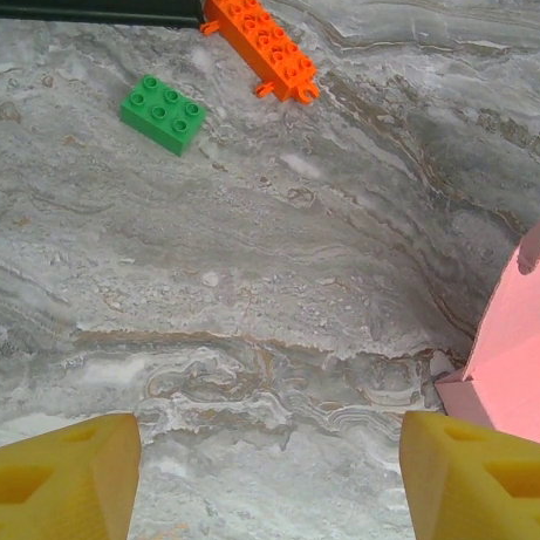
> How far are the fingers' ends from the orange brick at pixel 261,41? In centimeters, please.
32.6cm from the fingertips.
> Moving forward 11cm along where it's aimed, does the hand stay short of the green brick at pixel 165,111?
Yep.
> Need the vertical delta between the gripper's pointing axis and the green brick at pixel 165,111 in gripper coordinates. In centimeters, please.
Roughly 3.3cm up.
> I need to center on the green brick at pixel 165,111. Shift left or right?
Left.
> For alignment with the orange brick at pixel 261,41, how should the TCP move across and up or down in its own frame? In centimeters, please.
Shift 0.5cm left and 7.6cm up.
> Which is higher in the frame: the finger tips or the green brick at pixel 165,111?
The green brick at pixel 165,111 is higher in the frame.
